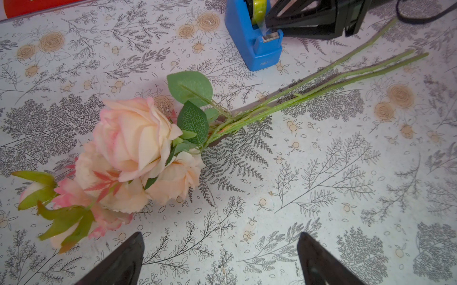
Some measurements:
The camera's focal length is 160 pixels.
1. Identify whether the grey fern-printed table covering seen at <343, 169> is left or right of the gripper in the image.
Right.
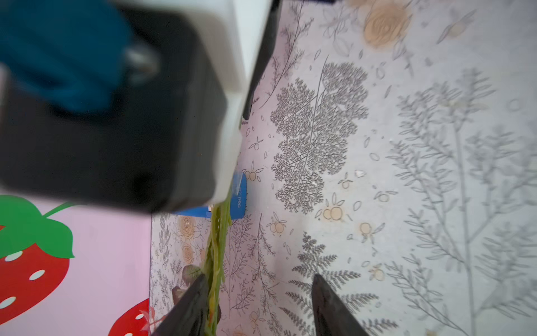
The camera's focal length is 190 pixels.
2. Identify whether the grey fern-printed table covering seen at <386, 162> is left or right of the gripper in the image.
Right.
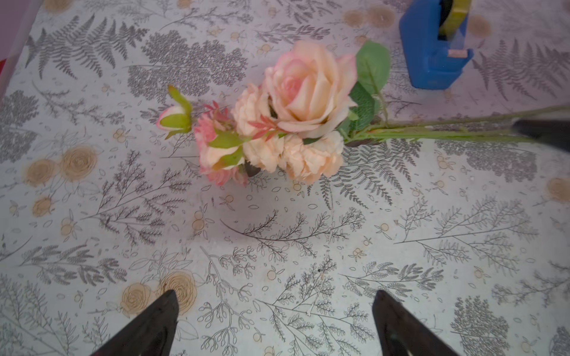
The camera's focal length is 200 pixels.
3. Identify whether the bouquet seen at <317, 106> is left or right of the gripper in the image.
Right.
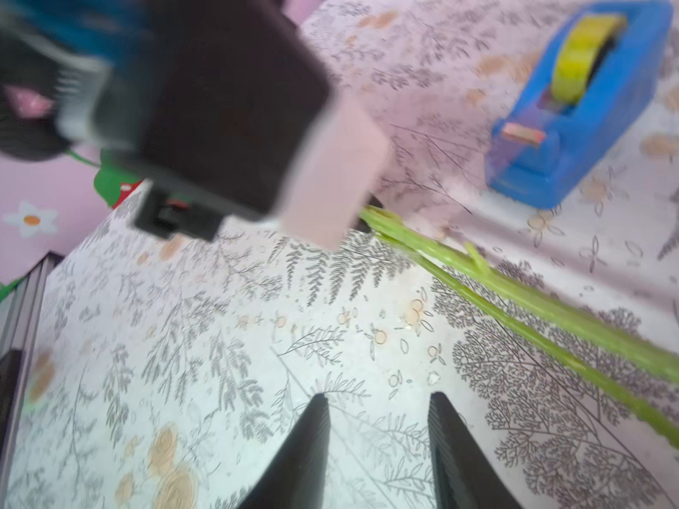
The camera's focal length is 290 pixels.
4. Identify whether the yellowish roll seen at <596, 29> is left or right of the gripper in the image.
Right.
